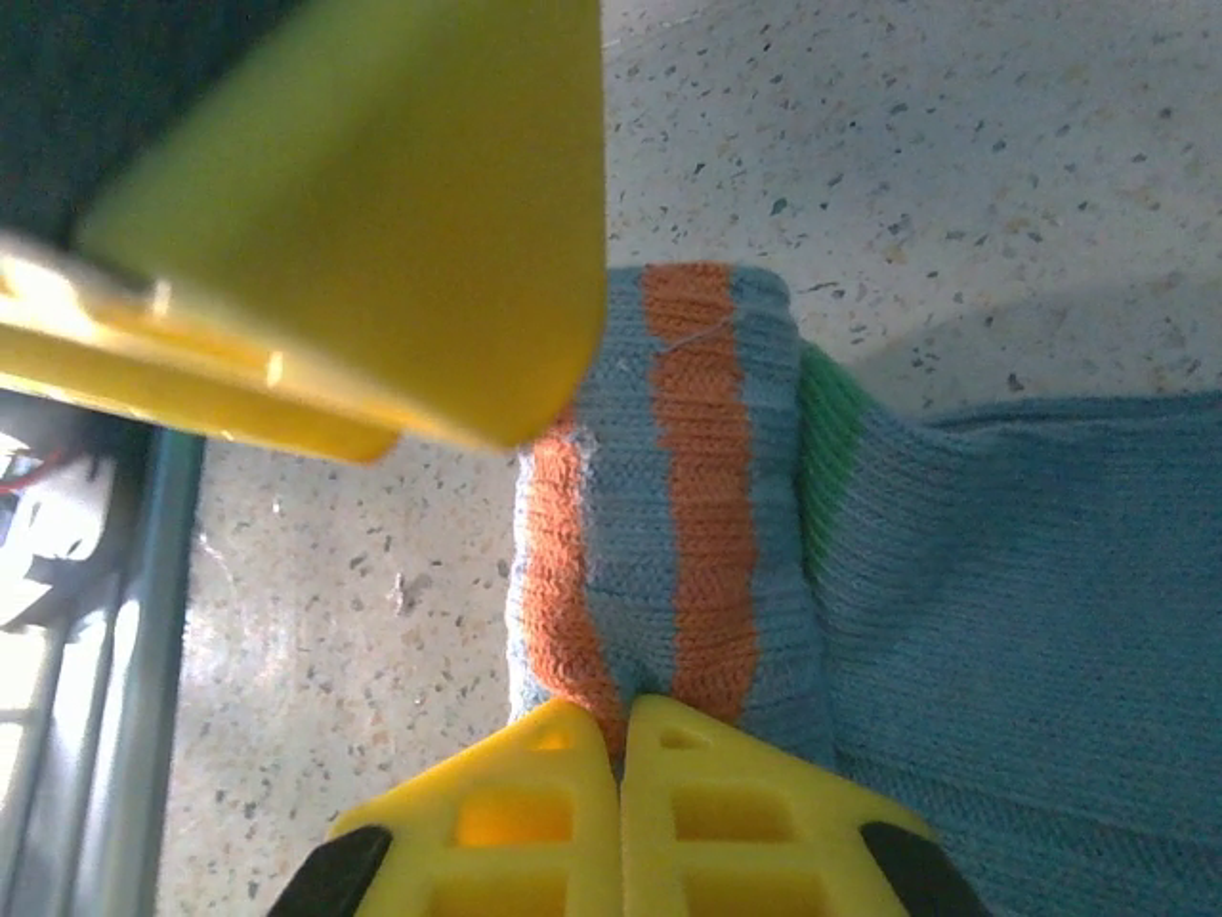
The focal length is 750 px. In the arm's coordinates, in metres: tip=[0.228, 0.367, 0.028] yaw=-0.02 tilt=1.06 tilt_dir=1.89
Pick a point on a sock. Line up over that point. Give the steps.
Sock: pixel (655, 583)
Going straight down, the gripper lands at: (625, 744)
Gap right in the picture ≈ 0.012 m
Gap up in the picture ≈ 0.014 m
Picture right, in the arm's axes = (cos(yaw), sin(yaw)) = (cos(-0.02), sin(-0.02)) = (1.000, -0.020)
Picture up, in the arm's axes = (-sin(yaw), cos(yaw)) = (0.020, 1.000)
Move = gap right × picture right + gap up × picture up = 0.012 × (1.000, -0.020) + 0.014 × (0.020, 1.000) = (0.012, 0.014) m
New position = tip + move = (0.228, 0.367) + (0.012, 0.014) = (0.240, 0.381) m
Distance to move = √(0.012² + 0.014²) = 0.018 m
Lined up to begin with (within 0.02 m)? 0.018 < 0.02, so yes
